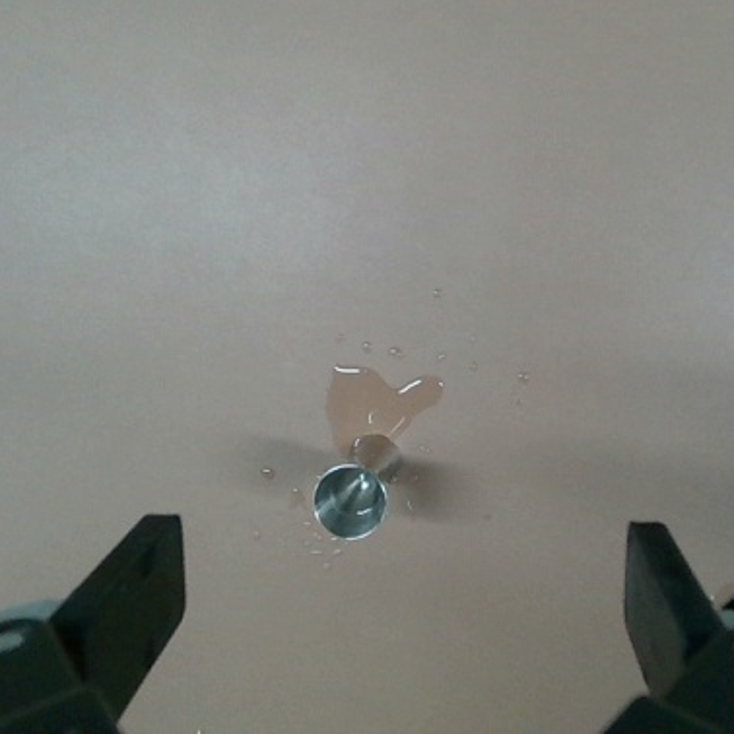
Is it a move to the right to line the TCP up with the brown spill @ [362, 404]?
no
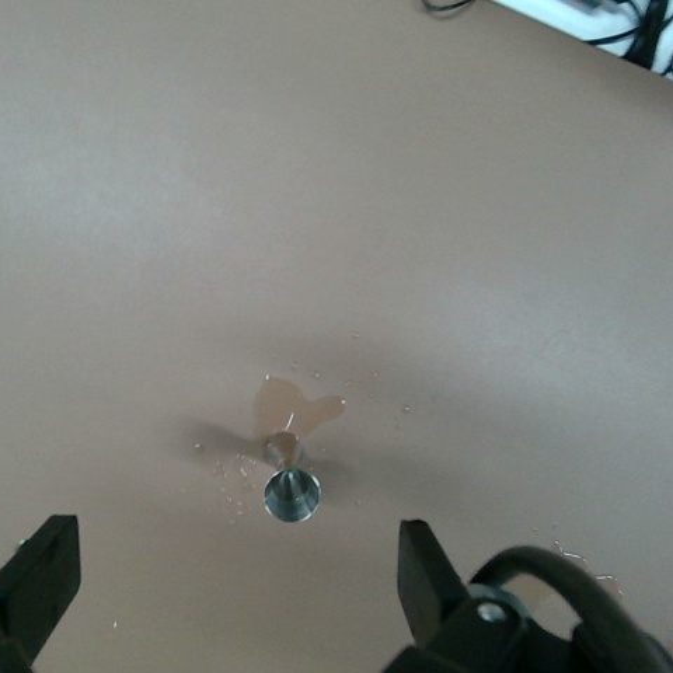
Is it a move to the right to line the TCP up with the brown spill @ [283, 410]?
yes
